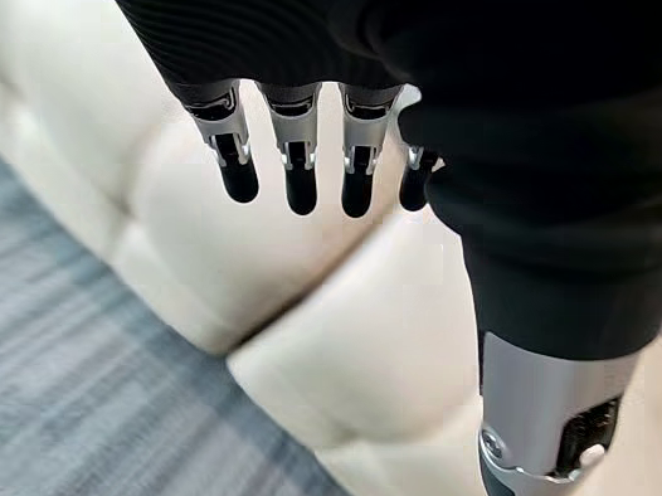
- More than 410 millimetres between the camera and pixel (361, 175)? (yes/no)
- No
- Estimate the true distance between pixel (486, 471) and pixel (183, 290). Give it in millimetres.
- 509 millimetres
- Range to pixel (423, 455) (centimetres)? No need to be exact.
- 43 centimetres
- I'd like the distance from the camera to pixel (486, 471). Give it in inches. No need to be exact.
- 3 inches
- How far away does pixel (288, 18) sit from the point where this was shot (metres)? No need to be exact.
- 0.07 metres
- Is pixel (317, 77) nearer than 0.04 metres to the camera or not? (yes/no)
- No
